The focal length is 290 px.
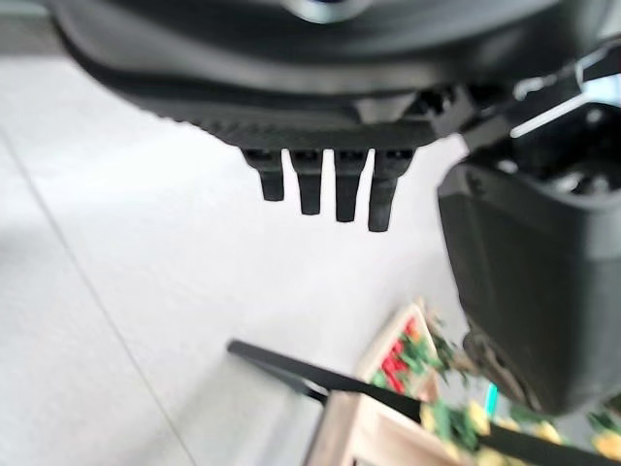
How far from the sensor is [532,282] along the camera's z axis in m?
0.068

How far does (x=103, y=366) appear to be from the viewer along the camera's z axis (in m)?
0.491

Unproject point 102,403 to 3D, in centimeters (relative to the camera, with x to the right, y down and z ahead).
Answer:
(-36.9, 26.9, 48.6)

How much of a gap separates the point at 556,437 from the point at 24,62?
0.849 meters

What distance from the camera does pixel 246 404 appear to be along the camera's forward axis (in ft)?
2.299

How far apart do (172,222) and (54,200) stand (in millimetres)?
179

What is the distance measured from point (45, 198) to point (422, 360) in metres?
1.138

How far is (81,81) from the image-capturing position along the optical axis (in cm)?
49.3

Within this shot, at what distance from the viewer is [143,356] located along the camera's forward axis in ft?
1.767

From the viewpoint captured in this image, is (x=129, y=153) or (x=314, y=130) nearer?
(x=314, y=130)

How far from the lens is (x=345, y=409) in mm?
401

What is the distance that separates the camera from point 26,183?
433 millimetres

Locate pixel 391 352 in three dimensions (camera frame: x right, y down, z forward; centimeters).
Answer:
(24.3, 40.2, 105.9)

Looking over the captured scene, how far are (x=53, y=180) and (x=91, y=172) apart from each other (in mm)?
53

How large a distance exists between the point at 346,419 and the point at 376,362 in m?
0.683

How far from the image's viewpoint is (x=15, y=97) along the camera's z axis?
42.5cm

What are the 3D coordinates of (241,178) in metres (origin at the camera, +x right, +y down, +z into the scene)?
(-0.207, -0.159, 0.733)

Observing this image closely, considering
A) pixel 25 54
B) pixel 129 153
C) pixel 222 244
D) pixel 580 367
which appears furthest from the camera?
pixel 222 244

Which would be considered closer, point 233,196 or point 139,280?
point 139,280

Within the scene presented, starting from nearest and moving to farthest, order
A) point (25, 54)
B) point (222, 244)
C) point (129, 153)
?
1. point (25, 54)
2. point (129, 153)
3. point (222, 244)

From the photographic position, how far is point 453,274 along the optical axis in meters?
0.092

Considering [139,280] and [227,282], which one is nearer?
[139,280]

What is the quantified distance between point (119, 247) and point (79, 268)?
67mm
